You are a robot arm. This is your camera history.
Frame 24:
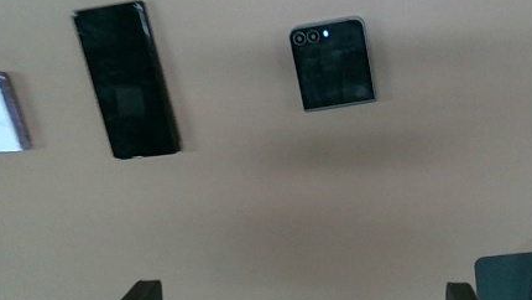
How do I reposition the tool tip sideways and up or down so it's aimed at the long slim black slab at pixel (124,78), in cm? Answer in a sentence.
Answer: The planar move that aligns the end effector with the long slim black slab at pixel (124,78) is 20.2cm left and 6.8cm up.
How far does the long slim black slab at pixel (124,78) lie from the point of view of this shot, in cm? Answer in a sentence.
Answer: The long slim black slab at pixel (124,78) appears at a camera distance of 48.0cm.
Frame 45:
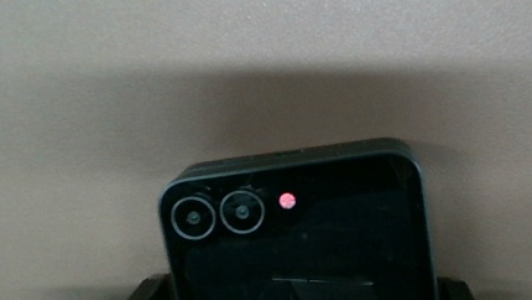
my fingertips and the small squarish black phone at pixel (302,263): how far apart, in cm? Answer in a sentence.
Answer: Measured from the fingertips, the small squarish black phone at pixel (302,263) is 4.3cm away.
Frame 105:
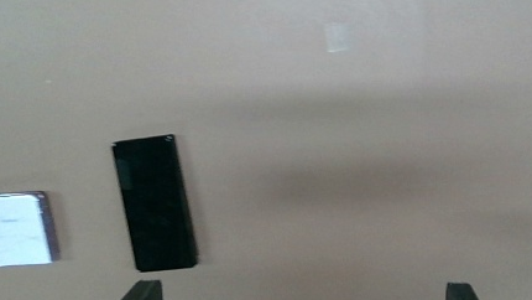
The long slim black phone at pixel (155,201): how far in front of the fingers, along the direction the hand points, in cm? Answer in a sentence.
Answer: The fingertips would come level with the long slim black phone at pixel (155,201) after a forward move of 37.8cm.
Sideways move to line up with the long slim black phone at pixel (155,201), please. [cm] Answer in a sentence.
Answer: Compared with the fingertips, the long slim black phone at pixel (155,201) sits off to the side by 19.7cm left.
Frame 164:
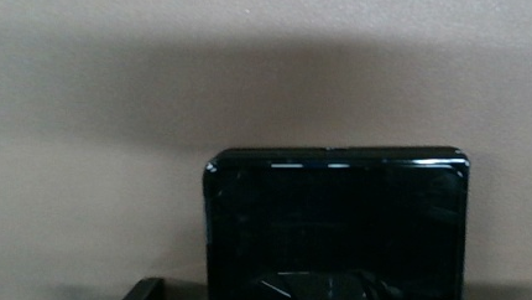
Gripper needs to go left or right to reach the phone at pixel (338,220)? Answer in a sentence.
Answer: Relative to my fingers, the phone at pixel (338,220) is on my right.
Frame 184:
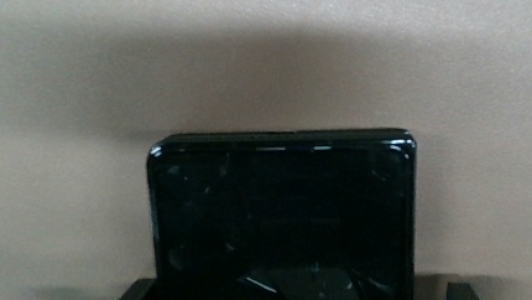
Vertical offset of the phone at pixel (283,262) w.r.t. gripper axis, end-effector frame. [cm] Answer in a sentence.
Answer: On the wrist cam picture, the phone at pixel (283,262) is away from where the fingers aim, vertically, by 2.5cm up.
